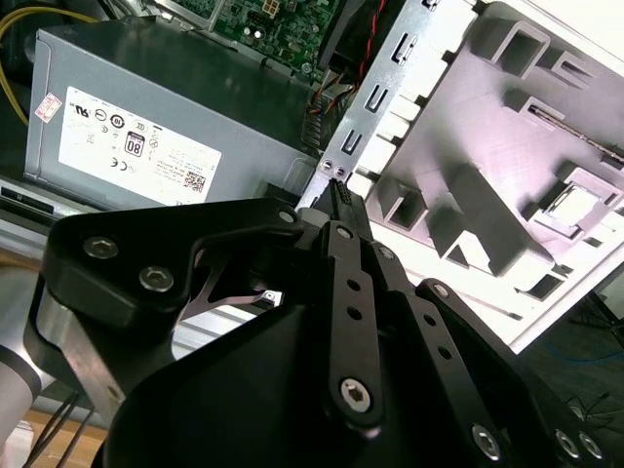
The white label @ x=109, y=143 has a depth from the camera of 19.6 centimeters.
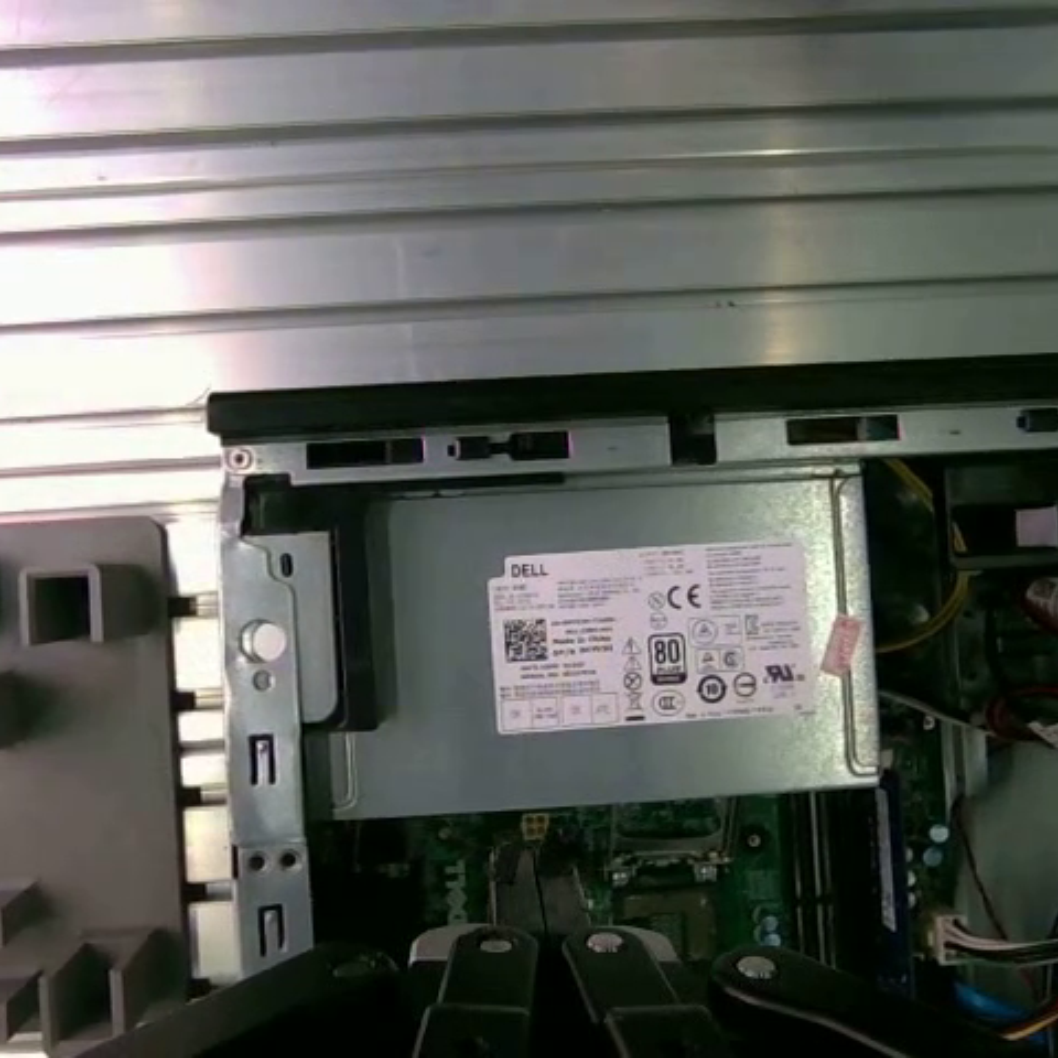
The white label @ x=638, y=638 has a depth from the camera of 21.2 centimeters.
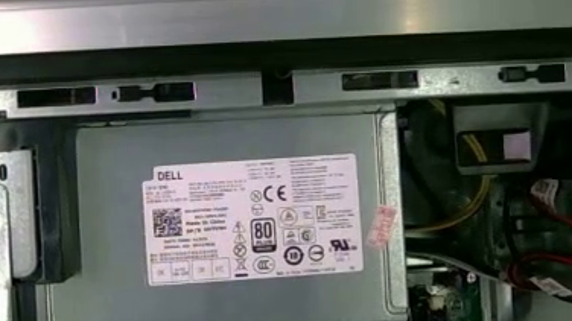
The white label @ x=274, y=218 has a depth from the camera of 21.7 centimeters.
